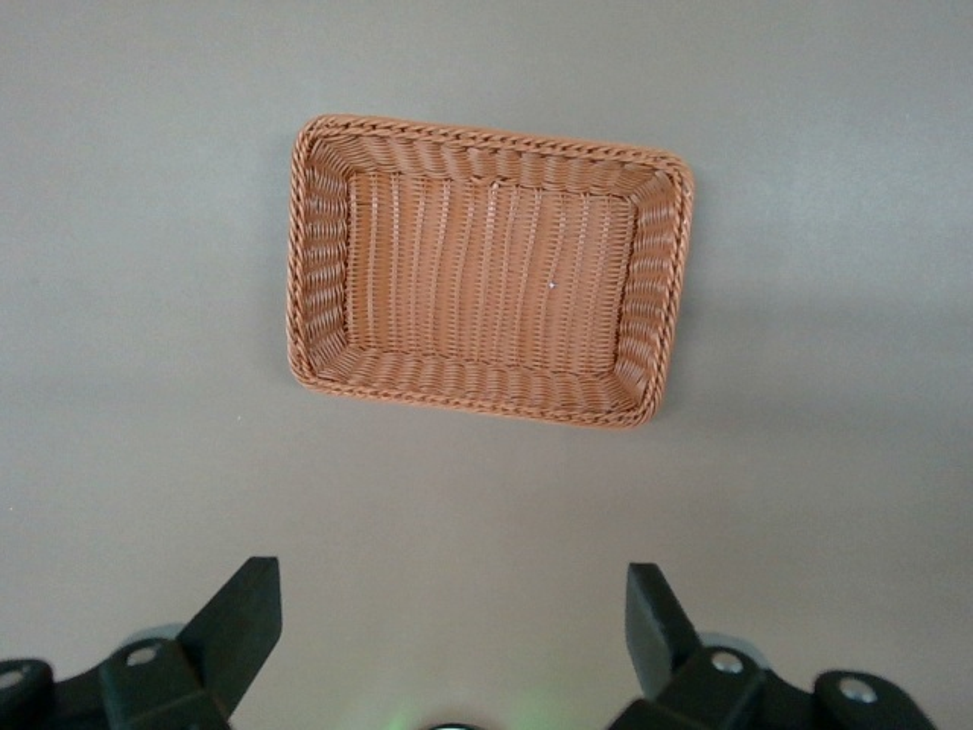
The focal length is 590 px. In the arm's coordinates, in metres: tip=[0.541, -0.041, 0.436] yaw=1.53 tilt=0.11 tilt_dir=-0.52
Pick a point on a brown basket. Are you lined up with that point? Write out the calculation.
Brown basket: pixel (481, 269)
Going straight down, the gripper lands at: (502, 354)
Error right in the picture: about -0.018 m
Error up in the picture: about 0.084 m
Picture right, in the arm's axes = (cos(yaw), sin(yaw)) = (cos(1.53), sin(1.53)) = (0.041, 0.999)
Picture up, in the arm's axes = (-sin(yaw), cos(yaw)) = (-0.999, 0.041)
Move = error right * picture right + error up * picture up = -0.018 * (0.041, 0.999) + 0.084 * (-0.999, 0.041) = (-0.085, -0.015) m
Goal = tip + move = (0.541, -0.041) + (-0.085, -0.015) = (0.456, -0.056) m
Distance to move = sqrt((-0.085)^2 + (-0.015)^2) = 0.086 m
Lined up (within 0.02 m)? 0.086 >= 0.02, so no
